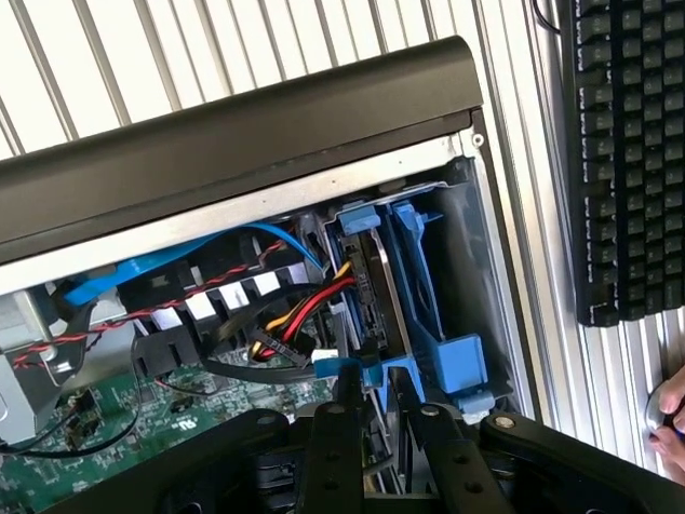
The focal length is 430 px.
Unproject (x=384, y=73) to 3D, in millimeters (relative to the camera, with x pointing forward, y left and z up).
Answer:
(167, -16, 72)

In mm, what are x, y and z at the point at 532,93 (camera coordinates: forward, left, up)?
(353, -158, 136)

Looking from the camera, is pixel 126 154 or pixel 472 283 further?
pixel 472 283

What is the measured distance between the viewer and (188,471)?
0.264 feet

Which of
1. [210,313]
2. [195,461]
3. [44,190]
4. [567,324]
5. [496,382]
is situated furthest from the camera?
[567,324]

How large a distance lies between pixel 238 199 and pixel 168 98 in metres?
0.20

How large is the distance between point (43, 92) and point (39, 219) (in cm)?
21.1

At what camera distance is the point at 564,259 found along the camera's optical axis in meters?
0.38

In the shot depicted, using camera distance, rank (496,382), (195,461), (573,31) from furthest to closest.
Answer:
(573,31), (496,382), (195,461)

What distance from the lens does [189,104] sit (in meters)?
0.32

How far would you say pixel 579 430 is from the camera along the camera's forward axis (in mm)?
417

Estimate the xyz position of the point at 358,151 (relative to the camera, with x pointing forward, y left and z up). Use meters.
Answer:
(0.171, -0.006, 0.042)

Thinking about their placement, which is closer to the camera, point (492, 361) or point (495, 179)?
point (495, 179)

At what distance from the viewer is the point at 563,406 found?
1.345 ft

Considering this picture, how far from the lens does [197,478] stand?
8.1 cm

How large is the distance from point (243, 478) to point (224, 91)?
0.981ft

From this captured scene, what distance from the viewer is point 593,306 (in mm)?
369

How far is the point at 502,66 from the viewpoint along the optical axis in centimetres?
34.6

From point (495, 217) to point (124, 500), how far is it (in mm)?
163

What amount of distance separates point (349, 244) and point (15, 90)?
0.29 metres

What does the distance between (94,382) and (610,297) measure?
1.430 feet

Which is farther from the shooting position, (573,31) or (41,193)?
(573,31)

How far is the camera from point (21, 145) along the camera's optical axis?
1.028 ft
